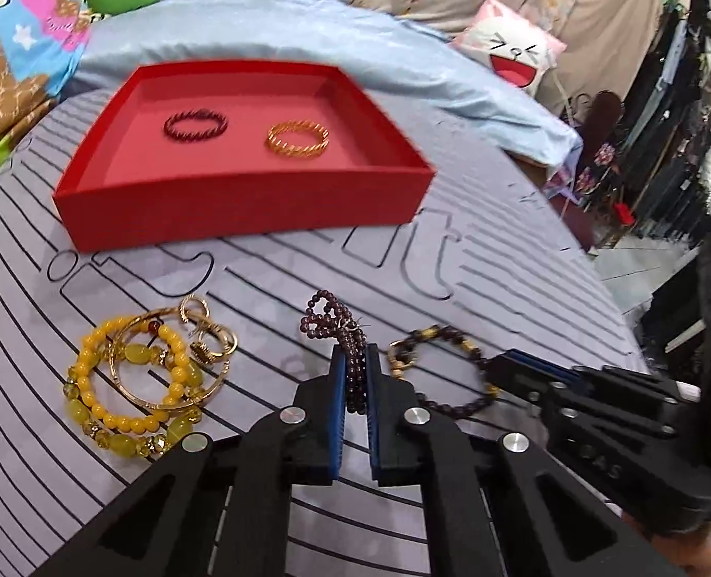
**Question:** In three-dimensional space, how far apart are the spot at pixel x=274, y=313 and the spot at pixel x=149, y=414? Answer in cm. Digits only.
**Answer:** 8.6

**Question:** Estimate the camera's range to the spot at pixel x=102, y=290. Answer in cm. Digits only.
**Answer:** 14.2

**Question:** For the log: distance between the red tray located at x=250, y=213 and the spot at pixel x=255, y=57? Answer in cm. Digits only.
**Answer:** 38.5

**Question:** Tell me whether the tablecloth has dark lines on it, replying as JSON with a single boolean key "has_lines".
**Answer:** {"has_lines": true}

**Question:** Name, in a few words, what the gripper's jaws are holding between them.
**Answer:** a dark beaded strand

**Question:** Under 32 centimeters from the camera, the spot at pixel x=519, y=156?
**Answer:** No.

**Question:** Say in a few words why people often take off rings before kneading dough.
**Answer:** to keep dough off them

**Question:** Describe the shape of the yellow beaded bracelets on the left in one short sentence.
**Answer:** They are round rings made of beads.

